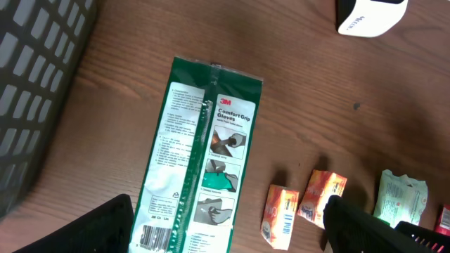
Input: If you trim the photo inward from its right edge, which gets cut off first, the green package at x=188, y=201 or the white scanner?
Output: The white scanner
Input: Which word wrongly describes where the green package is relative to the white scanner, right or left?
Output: Right
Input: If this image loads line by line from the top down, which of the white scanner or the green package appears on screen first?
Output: The white scanner
